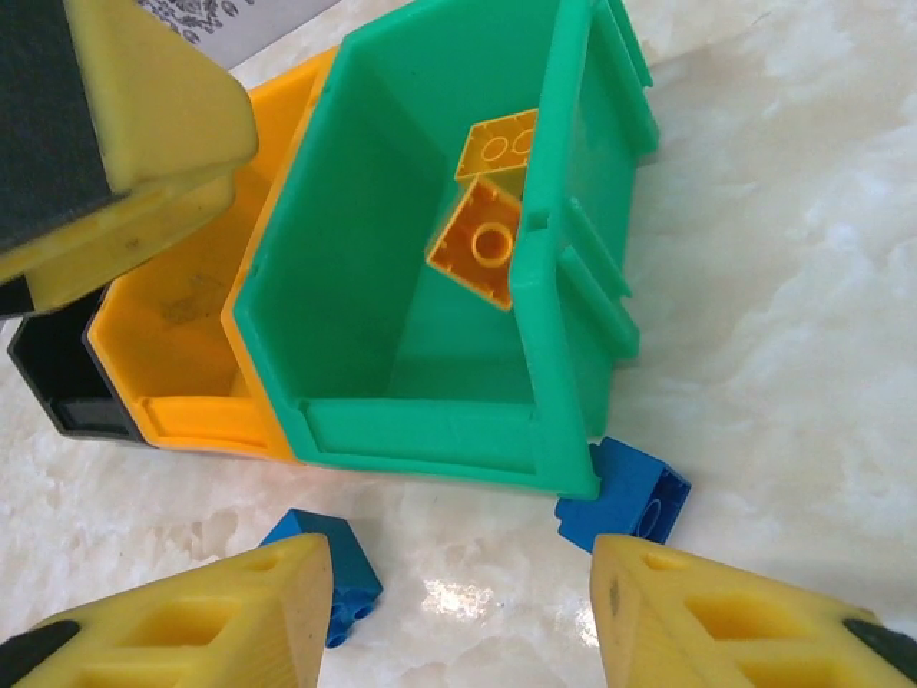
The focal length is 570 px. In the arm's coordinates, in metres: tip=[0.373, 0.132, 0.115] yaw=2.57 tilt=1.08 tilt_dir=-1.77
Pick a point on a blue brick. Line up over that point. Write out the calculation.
Blue brick: at (641, 498)
Going straight down, the gripper lands at: (654, 606)
Gap right in the image ≈ 0.010 m, after correcting for the viewing angle (in raw pixels, the point is left of the landing spot)
Gap up in the image ≈ 0.025 m
Image right, in the arm's axes = (cos(yaw), sin(yaw)) = (cos(2.57), sin(2.57)) = (-0.841, 0.541)
Image up, in the arm's axes = (-sin(yaw), cos(yaw)) = (-0.541, -0.841)
Move = gap right · image right + gap up · image up = 0.010 · (-0.841, 0.541) + 0.025 · (-0.541, -0.841) = (-0.022, -0.016) m
Target = tip + move = (0.373, 0.132) + (-0.022, -0.016) = (0.351, 0.116) m
Distance to move = √((-0.022)² + (-0.016)²) = 0.027 m
Lined up already (within 0.02 m)? 0.027 ≥ 0.02, so no
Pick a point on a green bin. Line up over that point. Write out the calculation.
Green bin: at (393, 371)
Going straight down, the gripper lands at: (654, 606)
Gap right in the image ≈ -0.093 m
Gap up in the image ≈ 0.101 m
Image right, in the arm's axes = (cos(yaw), sin(yaw)) = (cos(2.57), sin(2.57)) = (-0.841, 0.541)
Image up, in the arm's axes = (-sin(yaw), cos(yaw)) = (-0.541, -0.841)
Move = gap right · image right + gap up · image up = -0.093 · (-0.841, 0.541) + 0.101 · (-0.541, -0.841) = (0.024, -0.135) m
Target = tip + move = (0.373, 0.132) + (0.024, -0.135) = (0.397, -0.003) m
Distance to move = √(0.024² + (-0.135)²) = 0.137 m
Lined up already (within 0.02 m)? 0.137 ≥ 0.02, so no
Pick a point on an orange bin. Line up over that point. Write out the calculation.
Orange bin: at (182, 376)
Going straight down, the gripper lands at: (654, 606)
Gap right in the image ≈ -0.214 m
Gap up in the image ≈ 0.119 m
Image right, in the arm's axes = (cos(yaw), sin(yaw)) = (cos(2.57), sin(2.57)) = (-0.841, 0.541)
Image up, in the arm's axes = (-sin(yaw), cos(yaw)) = (-0.541, -0.841)
Move = gap right · image right + gap up · image up = -0.214 · (-0.841, 0.541) + 0.119 · (-0.541, -0.841) = (0.116, -0.216) m
Target = tip + move = (0.373, 0.132) + (0.116, -0.216) = (0.489, -0.084) m
Distance to move = √(0.116² + (-0.216)²) = 0.245 m
Lined up already (within 0.02 m)? 0.245 ≥ 0.02, so no
